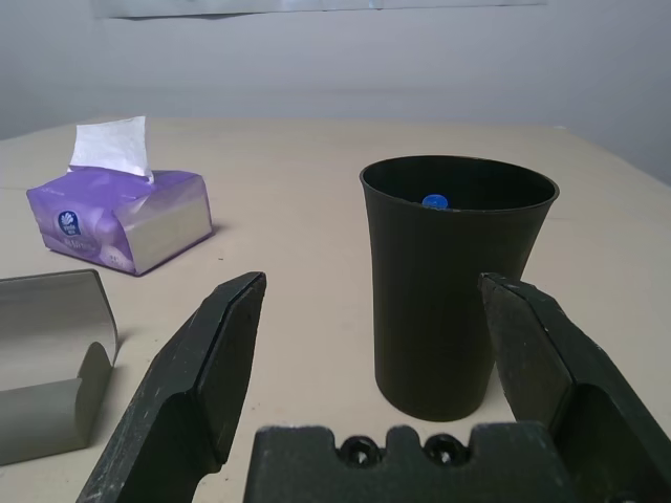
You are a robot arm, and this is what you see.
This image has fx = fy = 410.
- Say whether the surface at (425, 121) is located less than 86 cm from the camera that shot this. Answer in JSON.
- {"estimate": false}
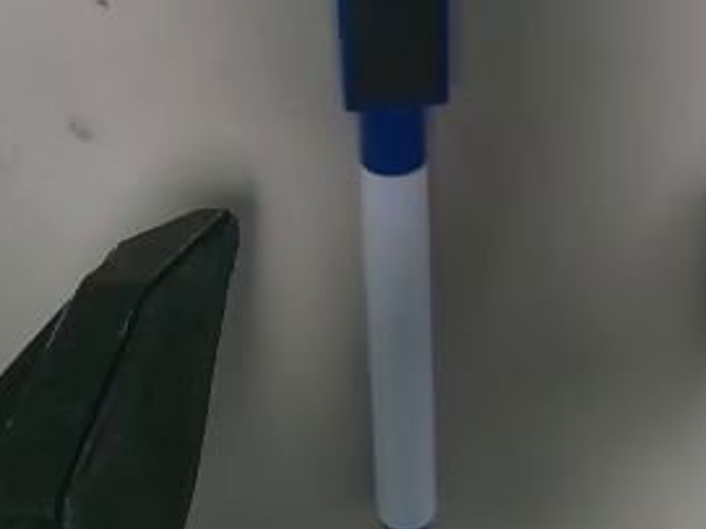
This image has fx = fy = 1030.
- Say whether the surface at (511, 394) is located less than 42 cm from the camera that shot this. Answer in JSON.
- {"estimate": true}
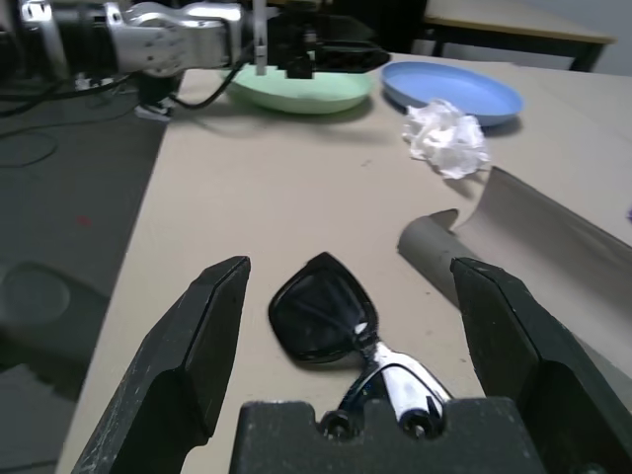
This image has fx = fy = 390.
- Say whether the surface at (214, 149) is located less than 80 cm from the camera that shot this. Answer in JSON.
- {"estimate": true}
